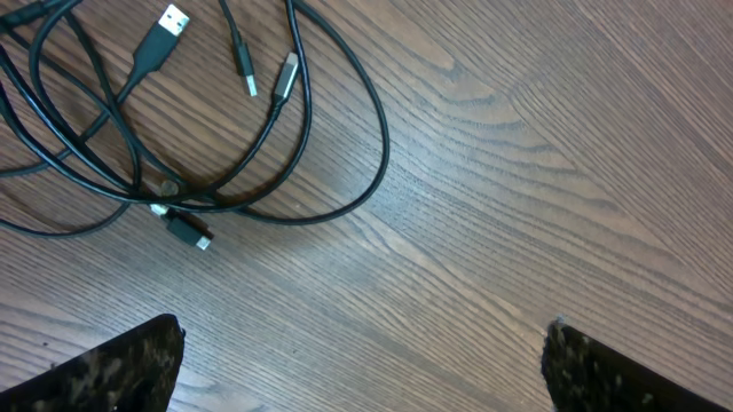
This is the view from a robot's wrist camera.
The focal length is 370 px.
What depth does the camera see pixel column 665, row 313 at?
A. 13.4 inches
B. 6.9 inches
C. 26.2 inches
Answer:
A
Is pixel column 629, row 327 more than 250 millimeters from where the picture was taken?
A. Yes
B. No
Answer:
A
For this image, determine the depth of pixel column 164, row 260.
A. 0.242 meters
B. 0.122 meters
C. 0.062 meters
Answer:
A
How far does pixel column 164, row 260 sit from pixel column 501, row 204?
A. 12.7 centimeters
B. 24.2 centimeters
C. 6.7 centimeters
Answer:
B
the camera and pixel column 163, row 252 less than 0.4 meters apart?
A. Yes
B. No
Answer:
A
